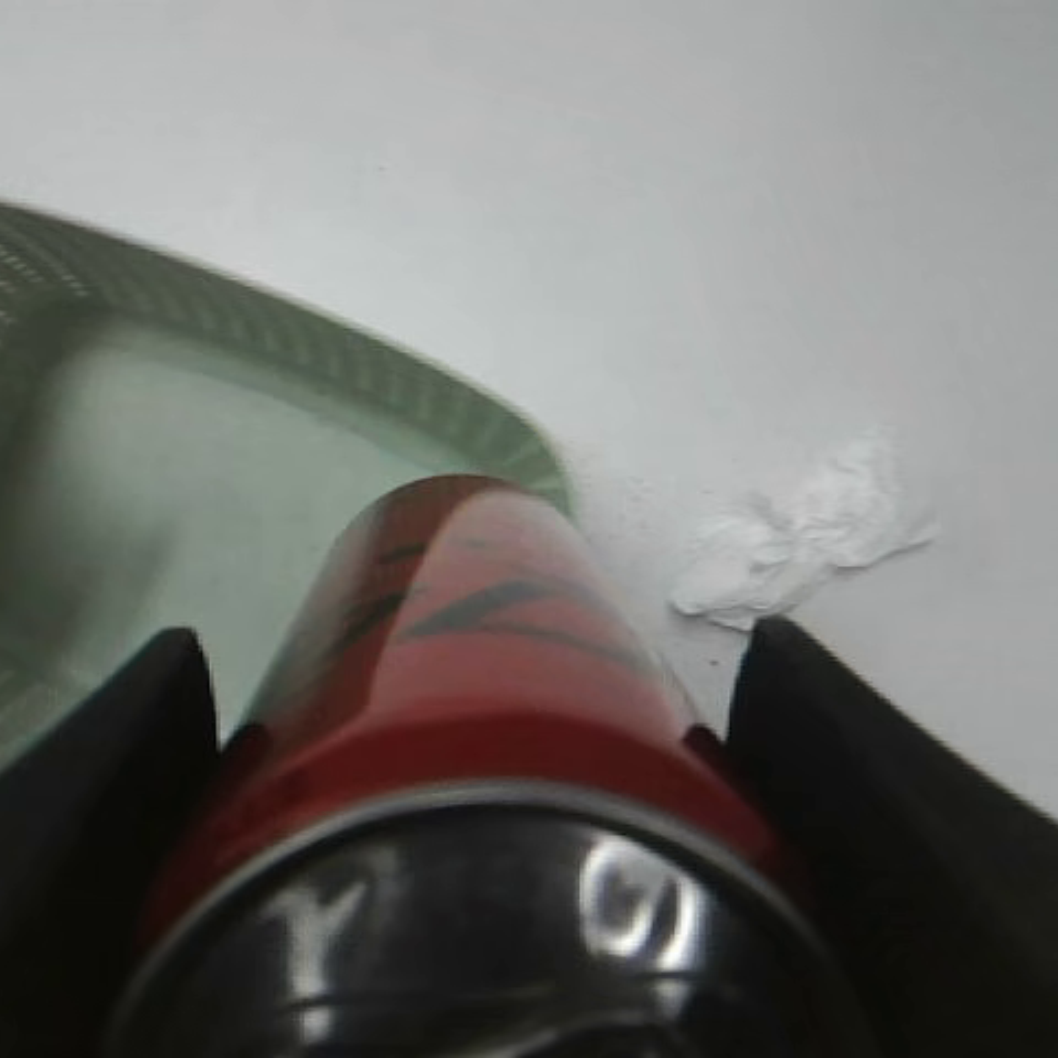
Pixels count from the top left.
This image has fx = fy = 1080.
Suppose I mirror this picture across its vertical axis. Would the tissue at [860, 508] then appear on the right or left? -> left
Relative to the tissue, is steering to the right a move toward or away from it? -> toward
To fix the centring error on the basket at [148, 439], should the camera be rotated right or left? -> left
